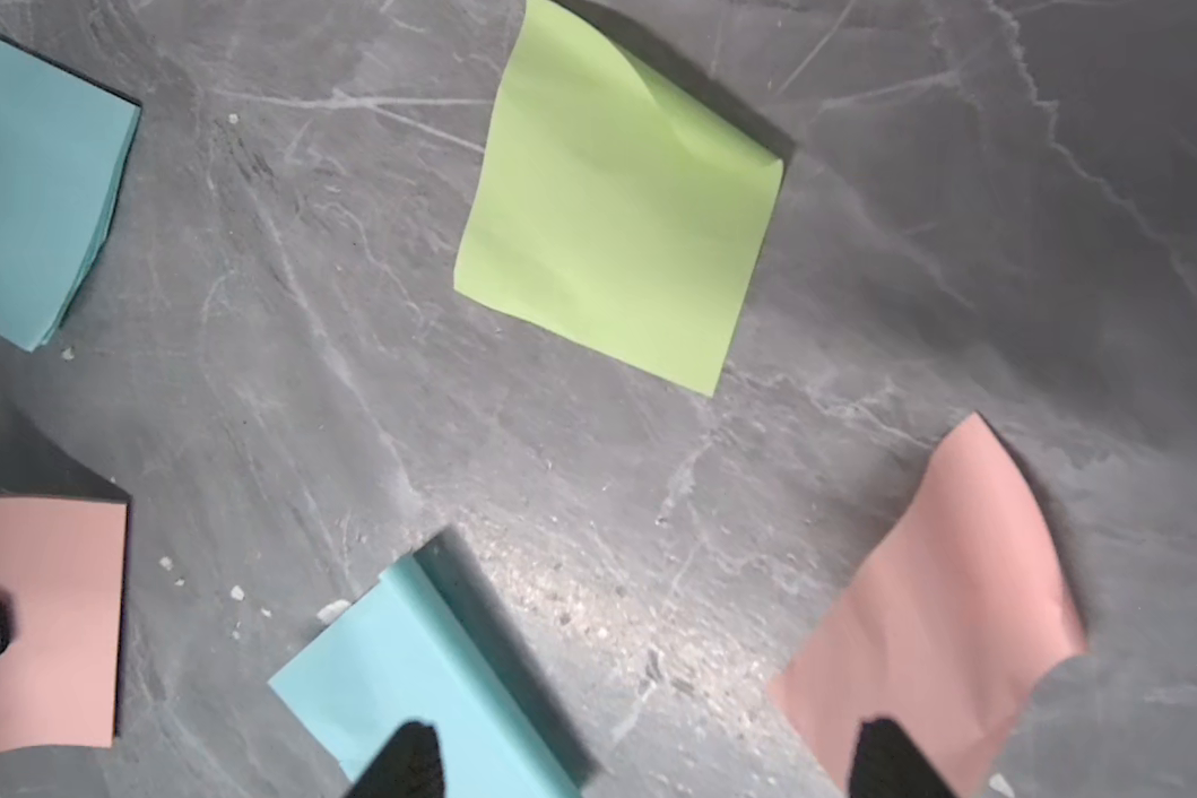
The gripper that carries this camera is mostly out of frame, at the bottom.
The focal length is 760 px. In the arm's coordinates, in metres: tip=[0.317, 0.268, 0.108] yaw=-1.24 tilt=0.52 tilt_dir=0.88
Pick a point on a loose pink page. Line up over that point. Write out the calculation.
Loose pink page: pixel (939, 608)
Where the gripper would land: (739, 542)
Error right in the picture ~ 0.045 m
Error up in the picture ~ -0.006 m
Picture right, in the arm's axes = (cos(yaw), sin(yaw)) = (cos(-1.24), sin(-1.24)) = (0.325, -0.946)
Picture up, in the arm's axes = (-sin(yaw), cos(yaw)) = (0.946, 0.325)
Move = error right * picture right + error up * picture up = 0.045 * (0.325, -0.946) + (-0.006) * (0.946, 0.325) = (0.009, -0.045) m
Goal = tip + move = (0.317, 0.268) + (0.009, -0.045) = (0.326, 0.223) m
Distance to move = sqrt(0.009**2 + (-0.045)**2) = 0.046 m
Lined up before moving (within 0.02 m)? 0.046 >= 0.02, so no
